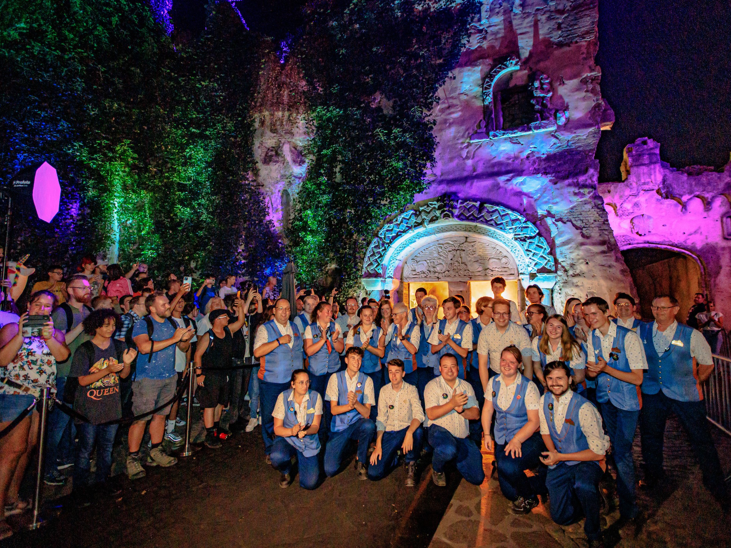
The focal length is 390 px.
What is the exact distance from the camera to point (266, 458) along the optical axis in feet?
15.4

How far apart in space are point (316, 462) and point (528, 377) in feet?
8.91

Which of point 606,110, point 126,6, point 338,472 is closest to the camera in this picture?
point 338,472

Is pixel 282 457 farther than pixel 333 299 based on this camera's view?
No

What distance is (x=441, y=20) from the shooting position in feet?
31.6

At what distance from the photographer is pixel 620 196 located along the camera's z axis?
1190 centimetres

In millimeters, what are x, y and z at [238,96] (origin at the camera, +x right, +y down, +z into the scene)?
(-3693, -5157, 11548)

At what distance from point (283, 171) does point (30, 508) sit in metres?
9.10

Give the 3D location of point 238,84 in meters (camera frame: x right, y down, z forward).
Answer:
(-3.69, -5.50, 11.52)

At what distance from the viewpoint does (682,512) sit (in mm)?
3364

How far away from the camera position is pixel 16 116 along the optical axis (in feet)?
30.3

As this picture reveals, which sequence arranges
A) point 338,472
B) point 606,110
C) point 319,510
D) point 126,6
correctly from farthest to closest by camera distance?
point 126,6 → point 606,110 → point 338,472 → point 319,510

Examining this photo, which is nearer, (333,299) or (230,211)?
(333,299)

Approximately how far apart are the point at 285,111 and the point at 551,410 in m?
10.4

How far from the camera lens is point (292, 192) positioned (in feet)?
36.4

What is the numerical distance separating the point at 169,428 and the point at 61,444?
107cm

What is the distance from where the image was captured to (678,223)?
1126cm

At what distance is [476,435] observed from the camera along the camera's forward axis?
15.5 ft

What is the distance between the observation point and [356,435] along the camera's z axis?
4.45 meters

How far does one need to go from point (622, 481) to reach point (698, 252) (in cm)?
1099

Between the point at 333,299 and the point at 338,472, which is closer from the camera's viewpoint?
the point at 338,472

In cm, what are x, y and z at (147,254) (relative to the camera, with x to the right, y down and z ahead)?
(-616, -55, 1136)

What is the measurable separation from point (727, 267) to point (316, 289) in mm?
11501
